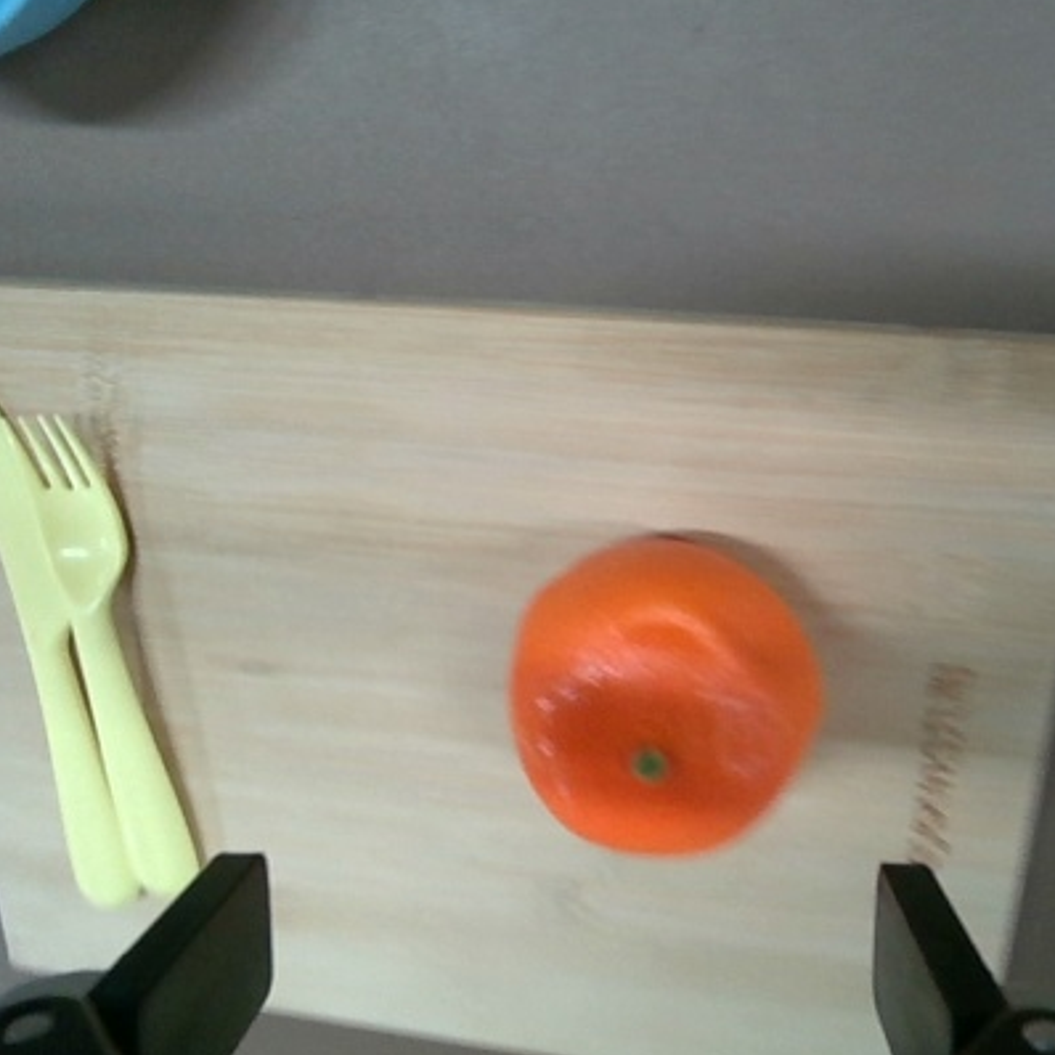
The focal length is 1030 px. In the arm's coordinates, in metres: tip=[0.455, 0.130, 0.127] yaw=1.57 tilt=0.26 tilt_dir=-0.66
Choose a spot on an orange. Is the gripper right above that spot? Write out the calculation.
Orange: pixel (669, 690)
Where the gripper would land: (641, 723)
Error right in the picture ~ 0.007 m
Error up in the picture ~ 0.008 m
Picture right, in the arm's axes = (cos(yaw), sin(yaw)) = (cos(1.57), sin(1.57)) = (0.001, 1.000)
Picture up, in the arm's axes = (-sin(yaw), cos(yaw)) = (-1.000, 0.001)
Move = error right * picture right + error up * picture up = 0.007 * (0.001, 1.000) + 0.008 * (-1.000, 0.001) = (-0.008, 0.007) m
Goal = tip + move = (0.455, 0.130) + (-0.008, 0.007) = (0.447, 0.137) m
Length of the move = sqrt((-0.008)**2 + 0.007**2) = 0.011 m
Lined up (within 0.02 m)? 0.011 < 0.02, so yes
